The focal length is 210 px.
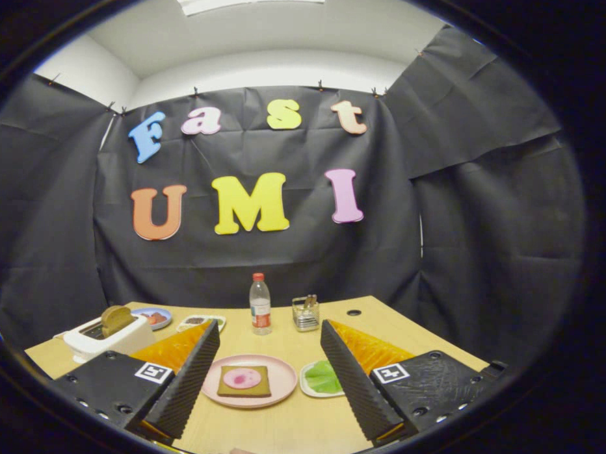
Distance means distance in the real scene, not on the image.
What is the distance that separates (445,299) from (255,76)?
1876 millimetres

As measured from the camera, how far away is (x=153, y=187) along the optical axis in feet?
2.765

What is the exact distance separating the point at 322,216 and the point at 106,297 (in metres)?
1.274

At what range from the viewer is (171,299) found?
82.0 centimetres

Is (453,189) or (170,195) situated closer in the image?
(453,189)

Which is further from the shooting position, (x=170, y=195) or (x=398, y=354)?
(x=170, y=195)

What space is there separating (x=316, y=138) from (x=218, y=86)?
31.53 inches

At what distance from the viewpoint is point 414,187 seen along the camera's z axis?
1041 millimetres

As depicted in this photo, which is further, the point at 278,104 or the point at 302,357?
the point at 278,104

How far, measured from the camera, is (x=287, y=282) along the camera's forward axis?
96.3 centimetres

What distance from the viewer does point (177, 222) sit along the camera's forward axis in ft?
2.852

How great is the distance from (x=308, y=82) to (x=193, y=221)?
49.33 inches

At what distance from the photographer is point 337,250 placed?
1016 millimetres

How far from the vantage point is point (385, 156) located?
1.049 metres

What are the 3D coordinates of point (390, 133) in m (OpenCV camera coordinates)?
(0.542, -0.637, 1.057)

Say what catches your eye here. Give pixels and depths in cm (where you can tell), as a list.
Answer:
- brown bread slice [116, 319]: 23.6 cm
- blue plate [167, 321]: 54.0 cm
- pink plate [279, 388]
- small white tray [305, 386]
- clear water bottle [259, 305]
- small glass holder [306, 313]

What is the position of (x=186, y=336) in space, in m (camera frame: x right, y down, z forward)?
(-0.072, 0.081, 0.100)

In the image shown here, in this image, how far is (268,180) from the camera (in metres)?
0.979
